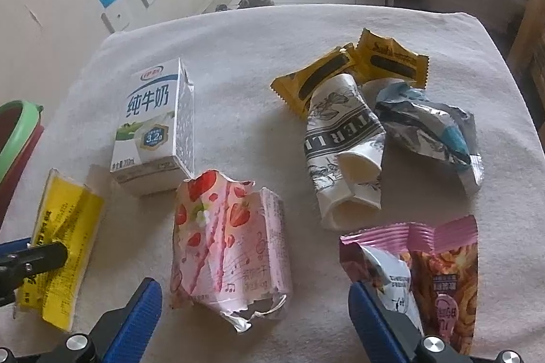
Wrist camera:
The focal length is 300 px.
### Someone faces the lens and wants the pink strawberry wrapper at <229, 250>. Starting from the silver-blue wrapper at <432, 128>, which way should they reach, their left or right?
right

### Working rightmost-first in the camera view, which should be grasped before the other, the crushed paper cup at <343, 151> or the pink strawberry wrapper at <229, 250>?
the crushed paper cup

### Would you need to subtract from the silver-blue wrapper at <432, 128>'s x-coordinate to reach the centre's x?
yes

